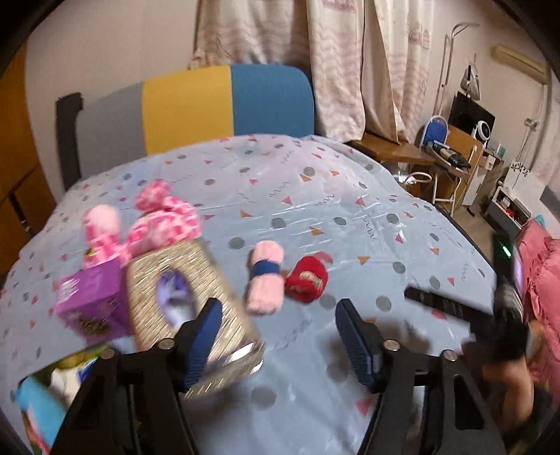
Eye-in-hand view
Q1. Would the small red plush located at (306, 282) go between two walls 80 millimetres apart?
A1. Yes

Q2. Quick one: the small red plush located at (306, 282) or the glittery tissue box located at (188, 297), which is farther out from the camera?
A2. The small red plush

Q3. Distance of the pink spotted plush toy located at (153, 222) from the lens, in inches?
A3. 9 inches

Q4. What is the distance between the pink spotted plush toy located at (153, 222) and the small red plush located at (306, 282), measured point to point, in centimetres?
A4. 23 centimetres

